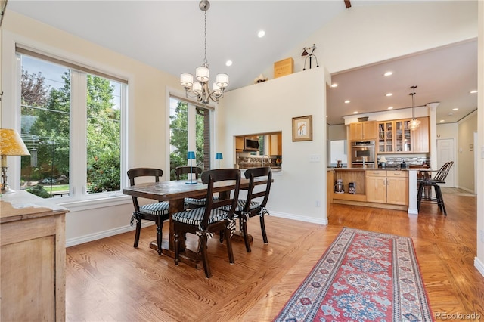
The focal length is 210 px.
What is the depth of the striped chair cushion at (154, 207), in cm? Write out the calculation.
Opposite edges: (139, 211), (169, 207)
Real size: about 33.9 cm
Size in pixels = sqrt((169 - 139)^2 + (211 - 207)^2) = 30 px
Distance from the camera = focal length * real size / size in pixels = 210 * 33.9 / 30 = 237.3 cm
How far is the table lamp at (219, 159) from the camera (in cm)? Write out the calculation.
Opposite edges: (218, 152), (219, 168)
Real size: about 34.0 cm
Size in pixels = sqrt((219 - 218)^2 + (168 - 152)^2) = 16 px
Distance from the camera = focal length * real size / size in pixels = 210 * 34.0 / 16 = 446.2 cm
